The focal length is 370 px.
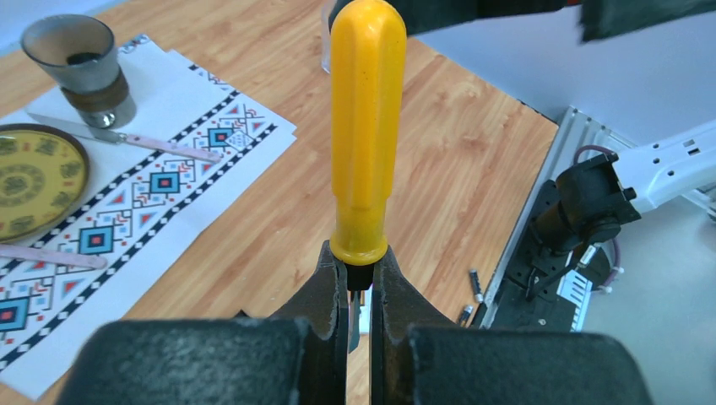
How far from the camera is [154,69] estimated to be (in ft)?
1.717

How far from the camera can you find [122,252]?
0.395 metres

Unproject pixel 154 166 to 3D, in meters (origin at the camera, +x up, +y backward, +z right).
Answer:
(0.049, -0.453, -0.262)

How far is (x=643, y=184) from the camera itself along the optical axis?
1.243ft

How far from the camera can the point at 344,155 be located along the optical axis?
0.318 feet

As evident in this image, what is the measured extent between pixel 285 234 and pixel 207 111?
21.6 cm

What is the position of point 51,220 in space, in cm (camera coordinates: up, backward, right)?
(-1.6, -38.6, -33.5)

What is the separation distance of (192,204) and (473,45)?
1.902 feet

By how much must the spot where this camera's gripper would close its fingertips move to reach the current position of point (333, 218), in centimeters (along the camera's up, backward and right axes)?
(0.0, -32.6, -3.9)

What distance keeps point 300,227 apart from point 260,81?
0.830 feet

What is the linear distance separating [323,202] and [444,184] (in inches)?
7.26

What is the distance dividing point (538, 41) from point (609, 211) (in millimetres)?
383

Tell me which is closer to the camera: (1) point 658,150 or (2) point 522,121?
(1) point 658,150

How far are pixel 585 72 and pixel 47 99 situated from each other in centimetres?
82.0

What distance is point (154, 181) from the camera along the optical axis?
0.443 m

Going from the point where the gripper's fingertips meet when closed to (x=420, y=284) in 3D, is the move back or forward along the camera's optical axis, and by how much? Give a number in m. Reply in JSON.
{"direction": "forward", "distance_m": 0.307}

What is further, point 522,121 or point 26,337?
point 522,121

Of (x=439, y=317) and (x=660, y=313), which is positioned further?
(x=660, y=313)

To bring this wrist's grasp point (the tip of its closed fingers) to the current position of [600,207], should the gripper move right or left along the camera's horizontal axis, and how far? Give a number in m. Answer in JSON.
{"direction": "right", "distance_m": 0.262}

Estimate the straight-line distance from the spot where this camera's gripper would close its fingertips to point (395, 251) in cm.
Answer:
32.7

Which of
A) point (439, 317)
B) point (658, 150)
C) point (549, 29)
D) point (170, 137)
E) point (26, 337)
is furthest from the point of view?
point (549, 29)

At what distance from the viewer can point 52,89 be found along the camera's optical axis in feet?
1.538

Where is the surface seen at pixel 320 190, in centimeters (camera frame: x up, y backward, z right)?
(2.1, -49.1, -5.9)

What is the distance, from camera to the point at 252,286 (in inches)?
16.20

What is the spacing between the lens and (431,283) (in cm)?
46.1

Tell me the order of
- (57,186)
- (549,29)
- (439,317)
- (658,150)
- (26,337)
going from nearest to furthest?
(439,317) < (26,337) < (658,150) < (57,186) < (549,29)

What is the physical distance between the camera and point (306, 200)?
48.0 centimetres
